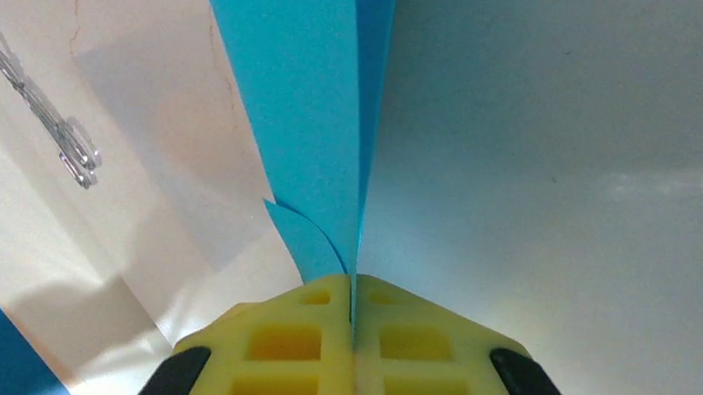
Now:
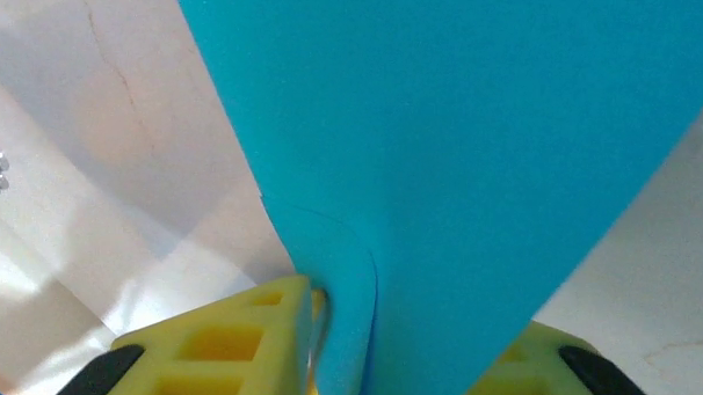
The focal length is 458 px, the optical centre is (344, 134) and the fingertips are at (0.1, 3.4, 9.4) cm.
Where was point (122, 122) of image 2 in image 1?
[217, 125]
